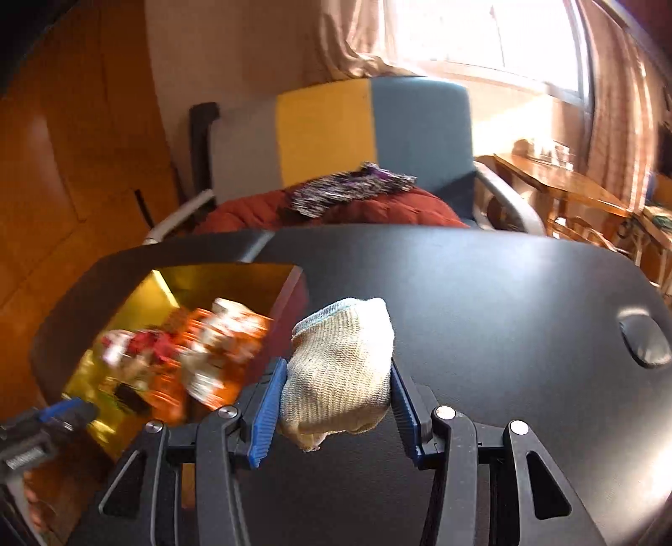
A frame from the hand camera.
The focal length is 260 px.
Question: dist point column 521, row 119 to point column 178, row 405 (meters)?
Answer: 1.530 meters

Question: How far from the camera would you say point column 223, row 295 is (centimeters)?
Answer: 35.0 centimeters

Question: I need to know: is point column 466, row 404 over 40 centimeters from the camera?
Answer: no

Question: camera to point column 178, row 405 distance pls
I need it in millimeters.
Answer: 181 millimeters

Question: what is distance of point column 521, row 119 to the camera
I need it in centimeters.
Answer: 78.1 centimeters

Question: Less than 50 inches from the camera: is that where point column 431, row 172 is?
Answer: yes

